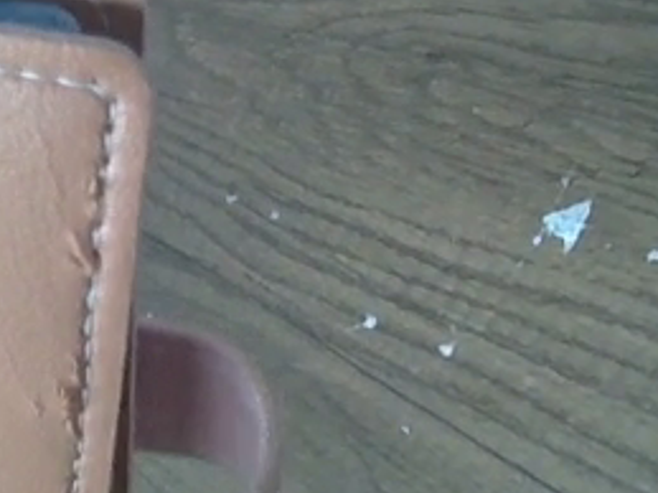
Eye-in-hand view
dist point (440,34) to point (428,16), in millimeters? 12
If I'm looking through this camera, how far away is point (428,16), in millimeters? 402
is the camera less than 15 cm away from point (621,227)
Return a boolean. False
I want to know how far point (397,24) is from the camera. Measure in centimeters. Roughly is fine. 41
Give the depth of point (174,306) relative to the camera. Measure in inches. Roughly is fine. 17
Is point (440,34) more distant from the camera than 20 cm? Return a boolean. True
